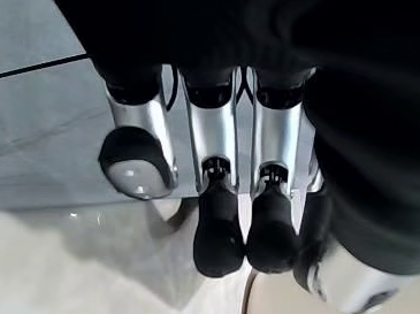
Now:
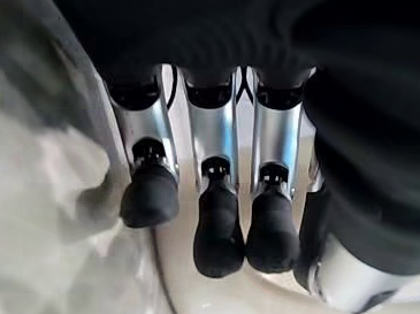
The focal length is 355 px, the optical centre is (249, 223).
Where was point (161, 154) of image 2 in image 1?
on the gripper
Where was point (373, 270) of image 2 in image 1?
on the gripper
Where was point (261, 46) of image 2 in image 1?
on the gripper
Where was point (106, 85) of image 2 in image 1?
on the gripper
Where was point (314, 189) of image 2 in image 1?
on the gripper
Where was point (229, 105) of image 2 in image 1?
on the gripper
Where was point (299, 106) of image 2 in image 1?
on the gripper
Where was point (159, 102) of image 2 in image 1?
on the gripper
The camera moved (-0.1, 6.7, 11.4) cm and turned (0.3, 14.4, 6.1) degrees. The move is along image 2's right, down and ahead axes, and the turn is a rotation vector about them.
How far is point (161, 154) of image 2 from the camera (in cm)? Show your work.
Match in image 1: it moves with the camera, so can't triangulate
Depth ≈ 12.8 cm
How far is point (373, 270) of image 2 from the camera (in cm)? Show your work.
Match in image 1: it moves with the camera, so can't triangulate
Depth ≈ 8.6 cm
